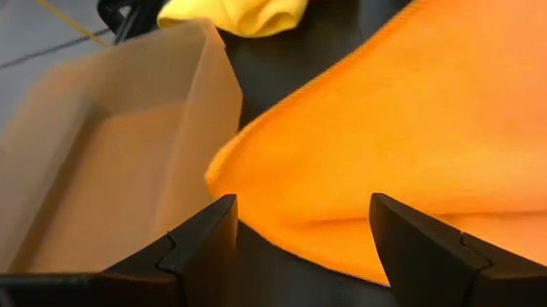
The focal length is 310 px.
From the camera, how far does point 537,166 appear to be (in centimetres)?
15.1

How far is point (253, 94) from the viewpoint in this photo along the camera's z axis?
0.266 meters

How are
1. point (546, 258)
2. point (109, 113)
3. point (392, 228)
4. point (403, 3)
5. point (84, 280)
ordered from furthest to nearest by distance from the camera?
point (109, 113)
point (403, 3)
point (546, 258)
point (392, 228)
point (84, 280)

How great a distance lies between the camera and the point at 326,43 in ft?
0.878

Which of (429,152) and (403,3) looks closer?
(429,152)

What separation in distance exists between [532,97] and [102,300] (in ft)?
0.724

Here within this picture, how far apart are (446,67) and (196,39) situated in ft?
0.590

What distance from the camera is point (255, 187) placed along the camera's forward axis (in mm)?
195

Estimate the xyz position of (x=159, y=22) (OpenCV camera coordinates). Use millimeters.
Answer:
(-124, -143, 341)

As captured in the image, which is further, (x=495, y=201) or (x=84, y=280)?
(x=495, y=201)

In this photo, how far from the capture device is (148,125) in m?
0.290

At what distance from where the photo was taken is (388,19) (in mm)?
256

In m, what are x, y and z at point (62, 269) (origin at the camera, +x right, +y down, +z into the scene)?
(-0.158, 0.087, 0.232)

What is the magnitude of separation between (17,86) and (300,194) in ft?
10.973

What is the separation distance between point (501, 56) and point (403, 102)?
0.067 meters

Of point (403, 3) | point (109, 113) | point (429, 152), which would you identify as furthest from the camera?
point (109, 113)

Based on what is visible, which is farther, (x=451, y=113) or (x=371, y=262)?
(x=451, y=113)

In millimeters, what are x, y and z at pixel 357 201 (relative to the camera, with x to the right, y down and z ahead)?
(47, 27, 175)

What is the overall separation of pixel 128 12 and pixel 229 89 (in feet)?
0.958

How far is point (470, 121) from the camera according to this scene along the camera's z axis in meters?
0.180

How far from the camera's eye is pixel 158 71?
27.1 cm

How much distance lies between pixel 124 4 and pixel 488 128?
459 mm

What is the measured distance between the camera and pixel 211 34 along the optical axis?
21.9cm
